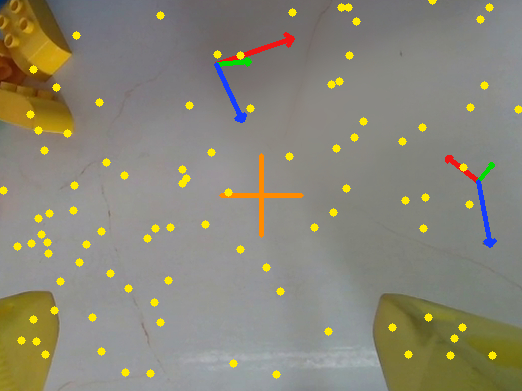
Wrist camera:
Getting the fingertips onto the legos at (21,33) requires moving 127 millimeters left, 36 millimeters up and 200 millimeters forward.
